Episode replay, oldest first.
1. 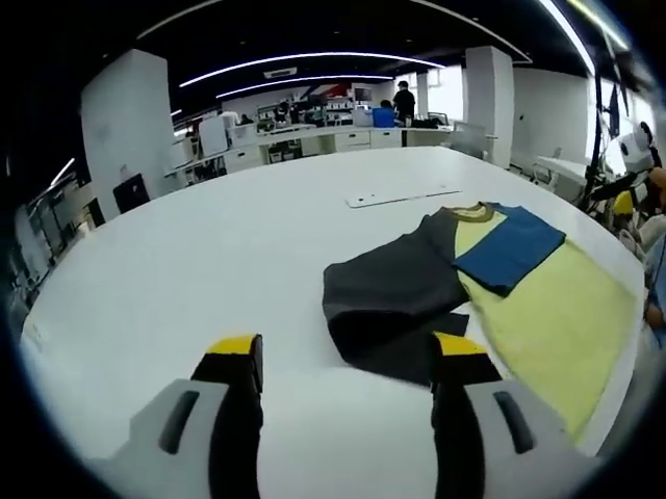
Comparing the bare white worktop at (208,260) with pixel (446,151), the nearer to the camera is the bare white worktop at (208,260).
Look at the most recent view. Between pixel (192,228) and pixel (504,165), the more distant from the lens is pixel (504,165).
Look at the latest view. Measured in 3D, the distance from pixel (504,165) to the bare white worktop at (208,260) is 507.7 cm.
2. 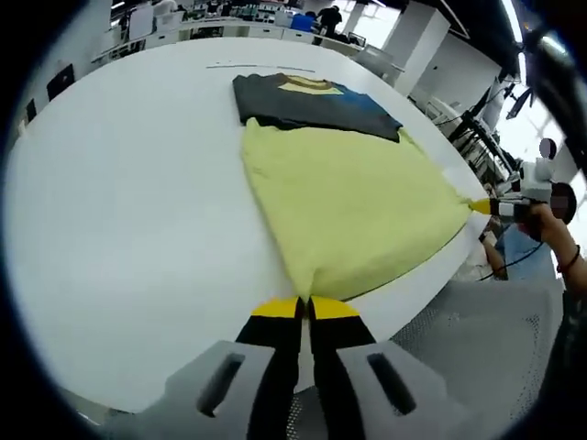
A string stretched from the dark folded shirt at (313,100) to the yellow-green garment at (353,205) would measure 22.3 cm.
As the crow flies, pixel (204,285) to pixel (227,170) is 11.3 cm.
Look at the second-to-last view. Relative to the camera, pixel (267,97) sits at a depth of 519.5 cm.
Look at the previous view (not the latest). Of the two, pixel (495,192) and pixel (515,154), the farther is pixel (515,154).
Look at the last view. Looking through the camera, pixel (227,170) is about 18.1 cm away.
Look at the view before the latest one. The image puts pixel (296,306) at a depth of 23.4 cm.
